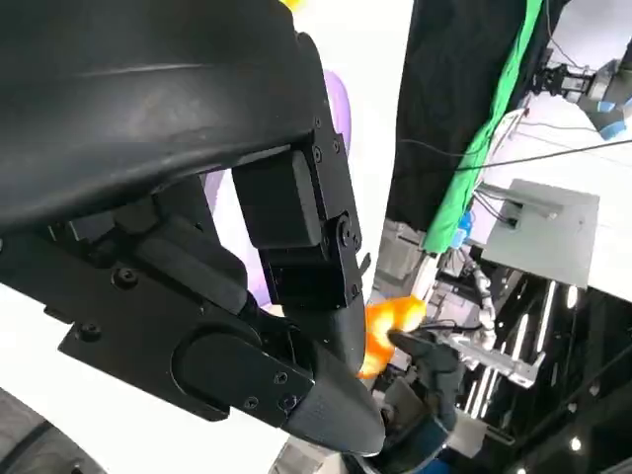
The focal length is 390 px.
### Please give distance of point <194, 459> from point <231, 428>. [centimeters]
about 7.1 centimeters

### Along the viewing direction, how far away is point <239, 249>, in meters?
about 0.329 meters

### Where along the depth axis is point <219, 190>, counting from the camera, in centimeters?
about 28.0 centimeters

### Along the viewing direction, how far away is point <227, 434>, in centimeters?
about 46.1 centimeters

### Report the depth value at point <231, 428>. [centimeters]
about 47.0 centimeters

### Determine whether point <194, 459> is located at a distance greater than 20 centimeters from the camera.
yes

